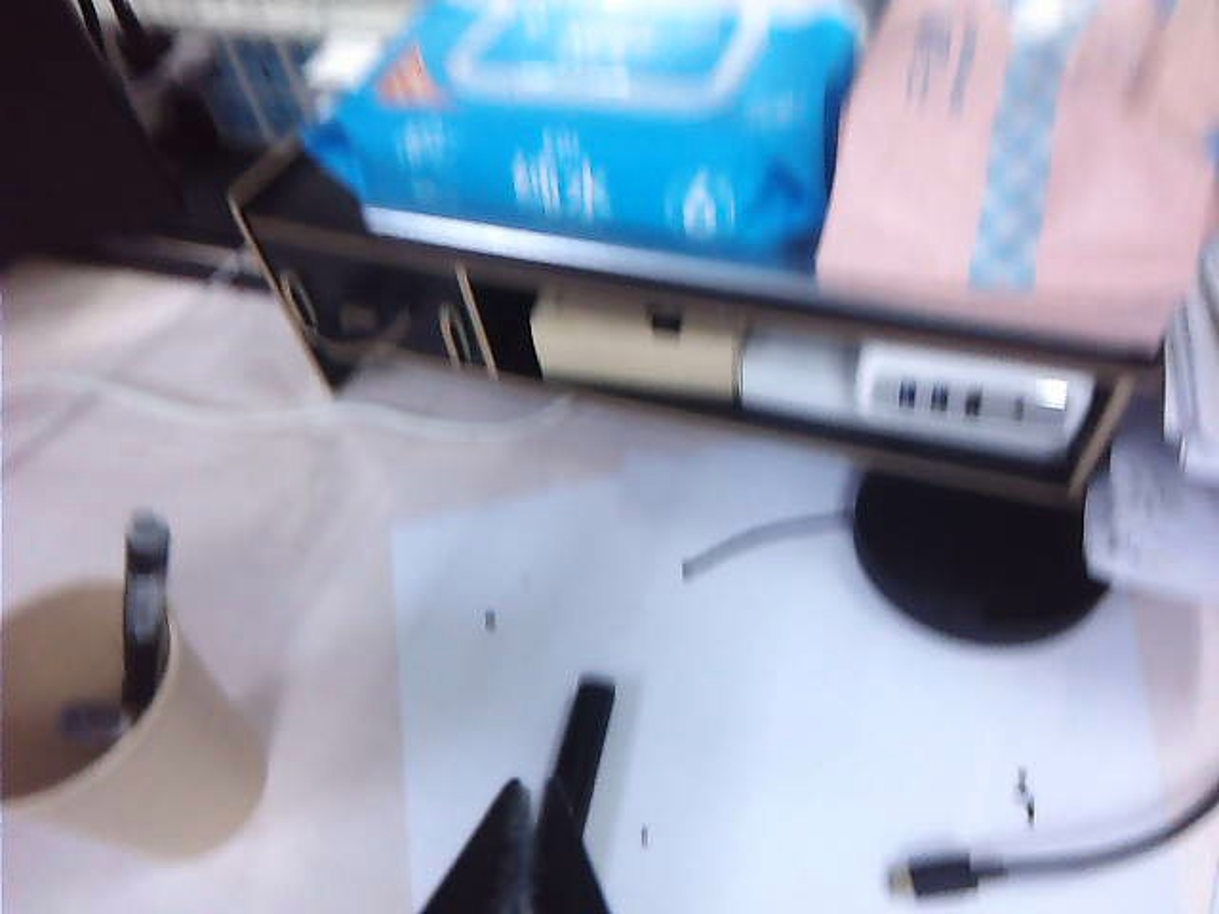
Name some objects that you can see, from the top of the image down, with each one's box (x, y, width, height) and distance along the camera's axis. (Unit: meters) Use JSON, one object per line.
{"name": "blue wet wipes pack", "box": [305, 0, 554, 268], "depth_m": 0.286}
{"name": "black desk shelf", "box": [230, 143, 930, 360], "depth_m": 0.348}
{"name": "white cable", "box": [4, 249, 242, 221], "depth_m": 0.528}
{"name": "beige box", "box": [531, 288, 212, 114], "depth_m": 0.357}
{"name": "white power strip", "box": [855, 343, 240, 116], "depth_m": 0.302}
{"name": "white cable", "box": [4, 371, 569, 73], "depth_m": 0.463}
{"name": "white paper sheet", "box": [394, 444, 787, 470], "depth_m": 0.314}
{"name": "black round base", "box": [853, 474, 252, 170], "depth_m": 0.332}
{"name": "black marker", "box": [122, 512, 48, 206], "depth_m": 0.242}
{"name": "beige cup", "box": [0, 583, 267, 274], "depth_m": 0.273}
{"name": "black marker", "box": [59, 701, 71, 47], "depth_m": 0.303}
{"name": "black usb cable", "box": [889, 781, 330, 116], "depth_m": 0.273}

